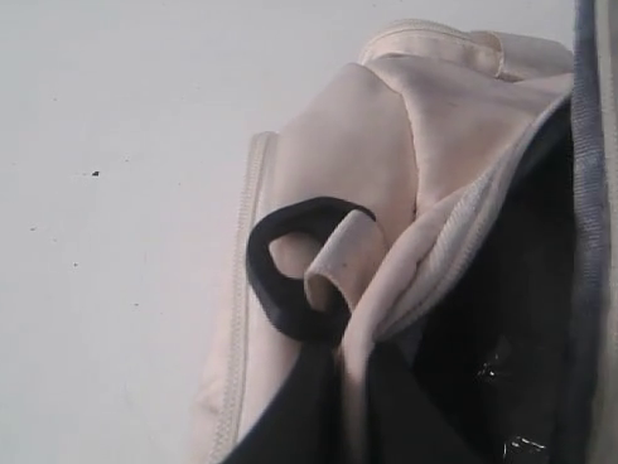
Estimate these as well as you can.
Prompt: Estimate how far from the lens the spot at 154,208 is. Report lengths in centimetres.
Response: 40.3 cm, roughly.

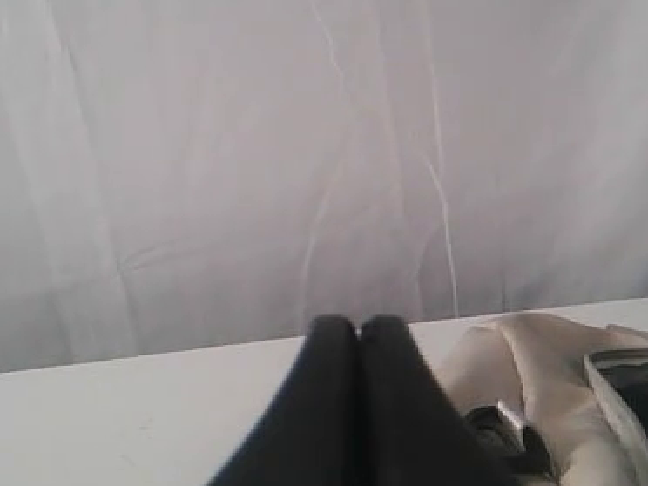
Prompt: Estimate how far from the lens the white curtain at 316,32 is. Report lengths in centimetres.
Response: 74.7 cm, roughly.

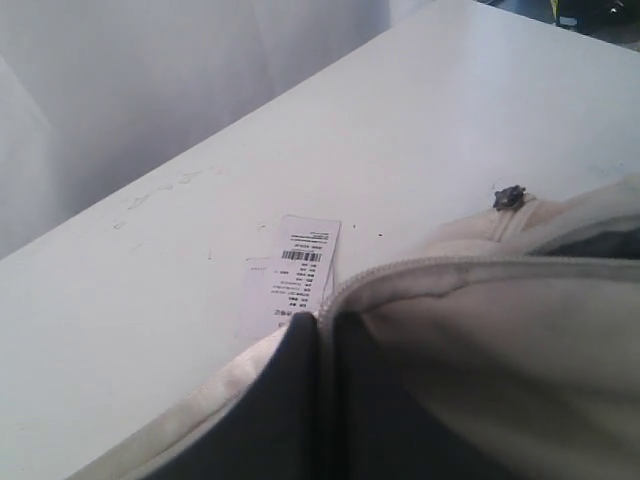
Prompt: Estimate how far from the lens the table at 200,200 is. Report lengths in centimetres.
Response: 44.7 cm, roughly.

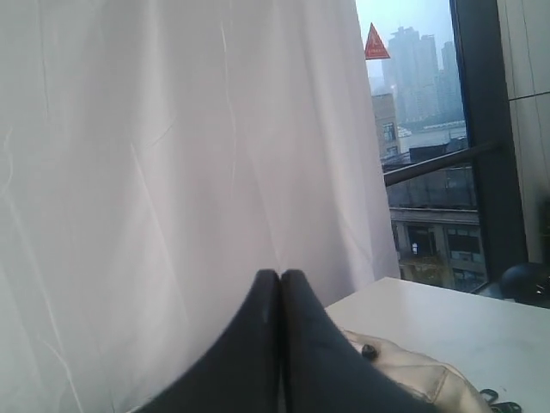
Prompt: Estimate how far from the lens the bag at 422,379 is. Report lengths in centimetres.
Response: 36.2 cm, roughly.

